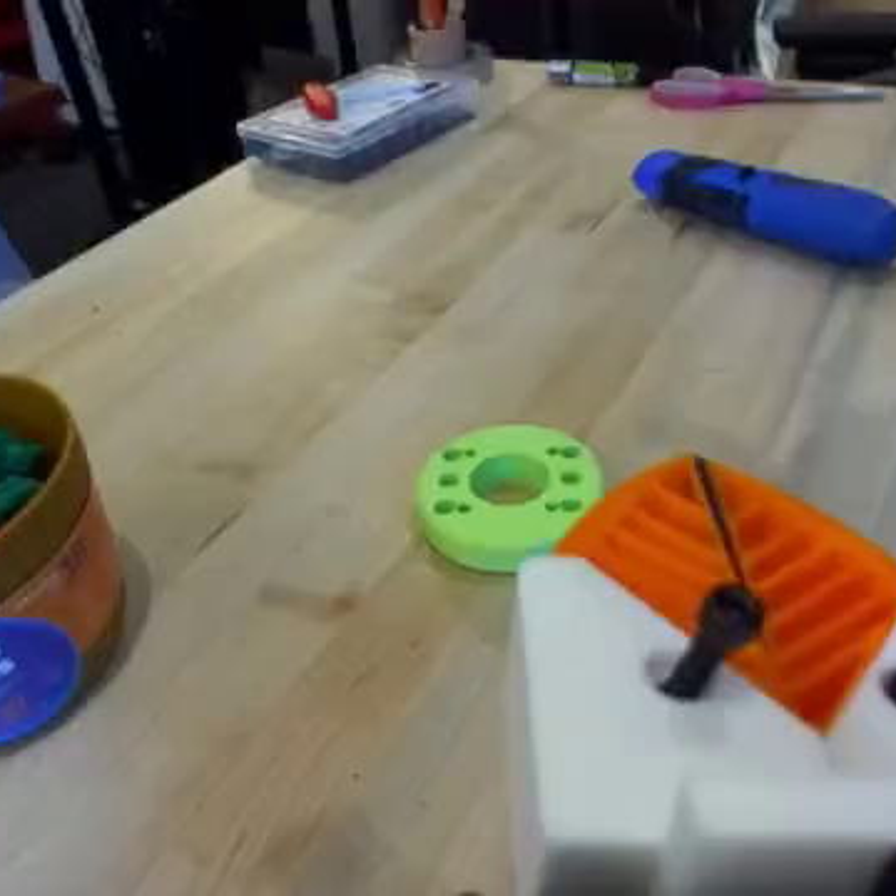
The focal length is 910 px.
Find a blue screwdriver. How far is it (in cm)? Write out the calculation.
Position in the image: (775, 207)
Edge pixels: (777, 244), (792, 176)
Apparent span = √((792 − 777)² + (244 − 176)²) = 70 px
Physical span ≈ 4.5 cm
Depth = focal length × physical span / apparent span = 910 × 4.5 / 70 = 58.5 cm
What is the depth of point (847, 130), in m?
0.77
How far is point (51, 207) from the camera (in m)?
3.00
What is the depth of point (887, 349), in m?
0.52
